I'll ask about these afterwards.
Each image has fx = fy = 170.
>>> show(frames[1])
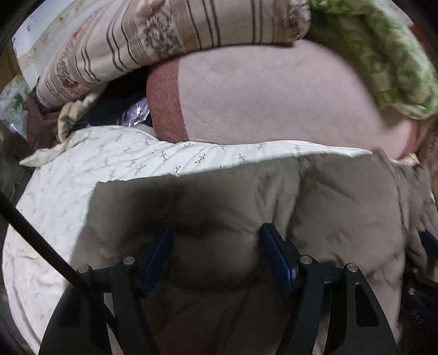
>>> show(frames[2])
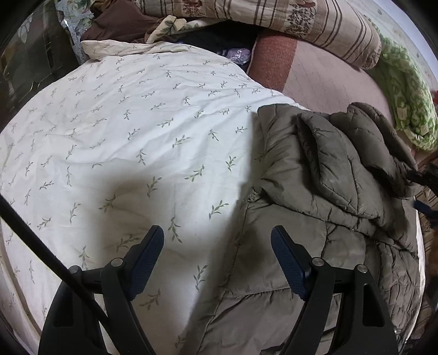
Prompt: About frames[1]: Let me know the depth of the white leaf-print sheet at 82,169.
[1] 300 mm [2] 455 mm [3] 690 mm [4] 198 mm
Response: 1

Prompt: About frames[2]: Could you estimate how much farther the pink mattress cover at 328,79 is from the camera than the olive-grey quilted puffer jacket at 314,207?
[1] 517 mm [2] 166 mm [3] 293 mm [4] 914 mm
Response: 2

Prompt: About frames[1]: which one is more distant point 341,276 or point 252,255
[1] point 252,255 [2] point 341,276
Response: 1

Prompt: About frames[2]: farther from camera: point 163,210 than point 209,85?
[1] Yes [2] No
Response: 2

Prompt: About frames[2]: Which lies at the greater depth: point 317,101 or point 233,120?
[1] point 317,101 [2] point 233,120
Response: 1

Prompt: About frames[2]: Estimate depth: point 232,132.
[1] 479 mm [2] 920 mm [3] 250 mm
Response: 3

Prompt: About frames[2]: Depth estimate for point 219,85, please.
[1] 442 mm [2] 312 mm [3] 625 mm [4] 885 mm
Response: 2

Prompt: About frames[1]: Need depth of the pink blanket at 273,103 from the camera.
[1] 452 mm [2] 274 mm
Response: 2

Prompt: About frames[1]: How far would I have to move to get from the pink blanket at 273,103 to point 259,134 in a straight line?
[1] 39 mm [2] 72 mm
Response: 2

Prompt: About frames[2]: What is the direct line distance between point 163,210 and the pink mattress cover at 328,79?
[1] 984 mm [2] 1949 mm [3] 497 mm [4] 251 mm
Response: 3

